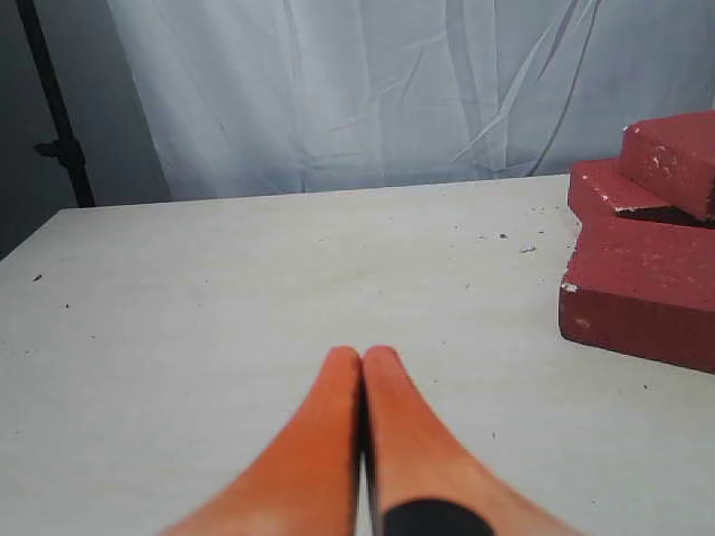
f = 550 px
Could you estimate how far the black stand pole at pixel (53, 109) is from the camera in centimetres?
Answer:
71.8 cm
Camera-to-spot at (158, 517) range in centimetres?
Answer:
32.4 cm
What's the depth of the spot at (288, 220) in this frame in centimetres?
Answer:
63.8 cm
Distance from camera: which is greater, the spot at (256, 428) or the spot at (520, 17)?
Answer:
the spot at (520, 17)
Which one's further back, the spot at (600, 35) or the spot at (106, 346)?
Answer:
the spot at (600, 35)
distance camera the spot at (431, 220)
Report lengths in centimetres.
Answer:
60.6 cm
